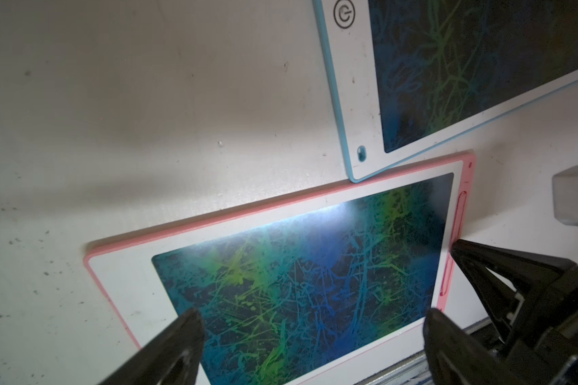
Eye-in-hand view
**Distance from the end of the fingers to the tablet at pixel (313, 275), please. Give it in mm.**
90

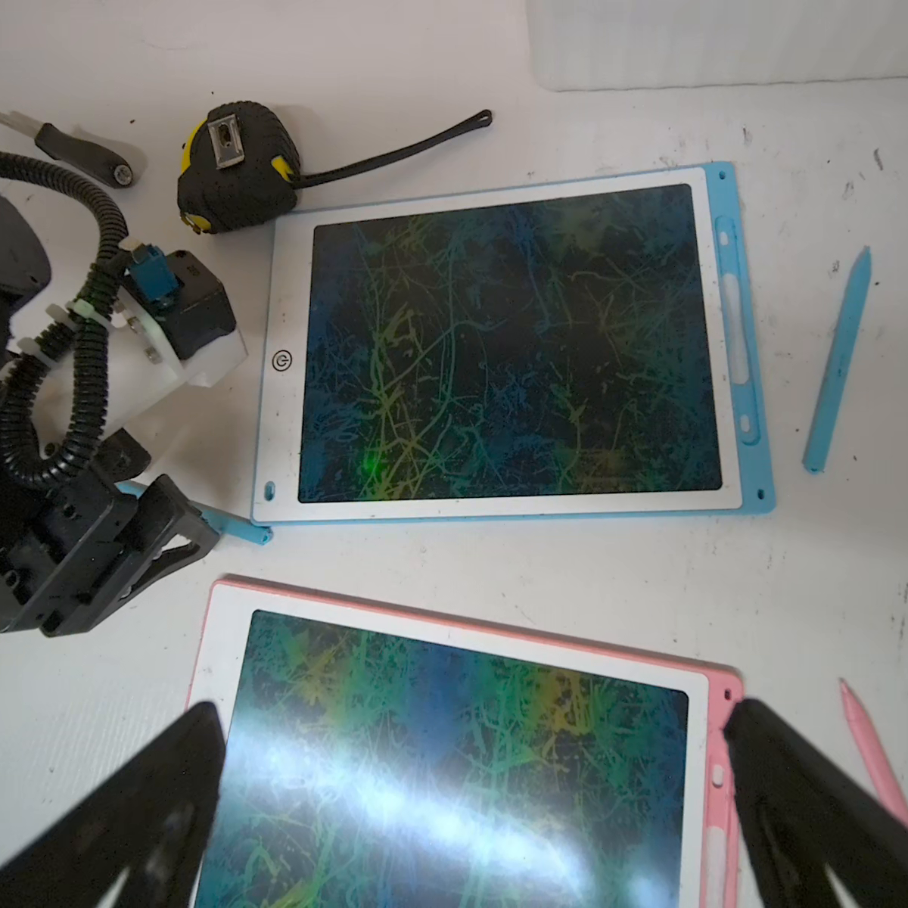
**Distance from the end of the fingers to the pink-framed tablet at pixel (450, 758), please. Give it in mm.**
181

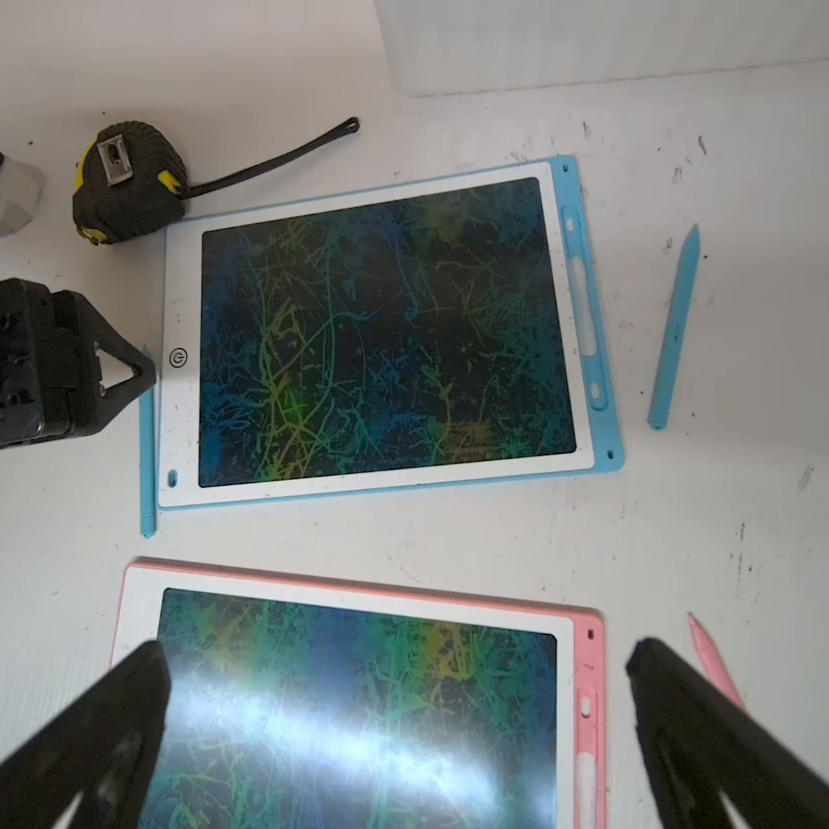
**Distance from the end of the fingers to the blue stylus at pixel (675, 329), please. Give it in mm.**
256

